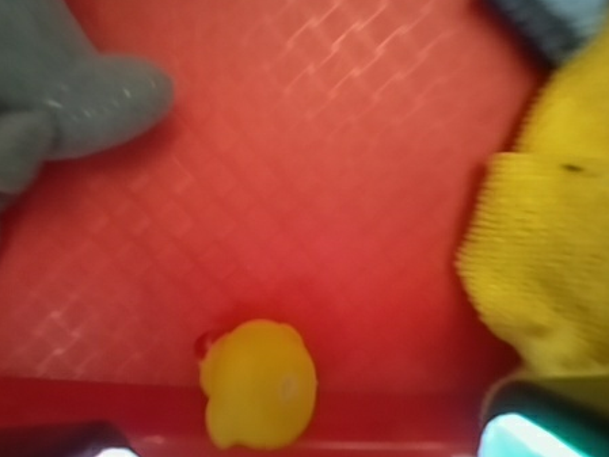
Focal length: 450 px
- the depth at the yellow duck in meters? No need to be exact.
- 0.11 m
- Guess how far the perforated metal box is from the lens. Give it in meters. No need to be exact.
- Not visible
